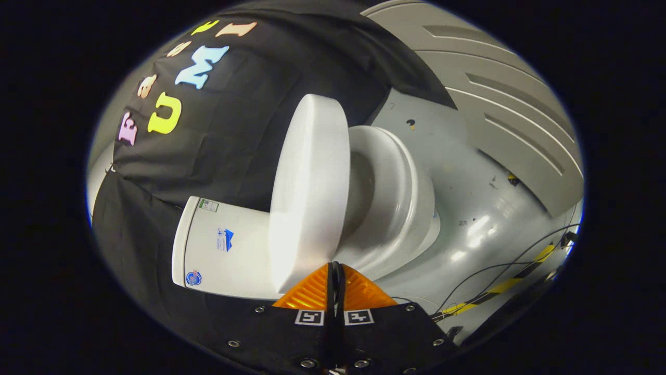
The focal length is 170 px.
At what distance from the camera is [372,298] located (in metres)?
0.08

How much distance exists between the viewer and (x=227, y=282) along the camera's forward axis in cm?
31.2

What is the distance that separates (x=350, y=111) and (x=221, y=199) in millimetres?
1074

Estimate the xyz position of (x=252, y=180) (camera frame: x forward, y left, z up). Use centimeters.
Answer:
(100.4, 55.9, 10.0)

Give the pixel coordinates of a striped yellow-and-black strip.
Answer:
(519,277)

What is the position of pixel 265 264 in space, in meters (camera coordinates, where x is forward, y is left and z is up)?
(0.414, 0.208, -0.229)

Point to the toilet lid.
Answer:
(309, 192)

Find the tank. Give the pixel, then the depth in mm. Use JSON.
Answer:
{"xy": [223, 250], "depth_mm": 370}

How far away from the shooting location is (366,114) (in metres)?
0.97

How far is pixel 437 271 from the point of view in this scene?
0.41 metres

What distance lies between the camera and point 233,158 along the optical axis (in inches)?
34.33

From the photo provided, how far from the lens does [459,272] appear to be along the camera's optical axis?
1.186 feet

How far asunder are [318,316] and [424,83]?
97.1 centimetres

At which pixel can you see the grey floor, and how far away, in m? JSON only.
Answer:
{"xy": [483, 219], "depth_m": 0.367}

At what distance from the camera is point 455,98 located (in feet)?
0.74

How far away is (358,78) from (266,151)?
29.88 inches

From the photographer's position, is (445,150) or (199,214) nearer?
(199,214)

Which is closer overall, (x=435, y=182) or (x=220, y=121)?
(x=435, y=182)

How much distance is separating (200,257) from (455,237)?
732 mm

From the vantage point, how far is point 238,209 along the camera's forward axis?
1.617 ft

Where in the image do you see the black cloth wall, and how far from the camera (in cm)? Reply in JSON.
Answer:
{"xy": [219, 141], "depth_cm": 77.6}

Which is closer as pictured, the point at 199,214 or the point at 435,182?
the point at 199,214
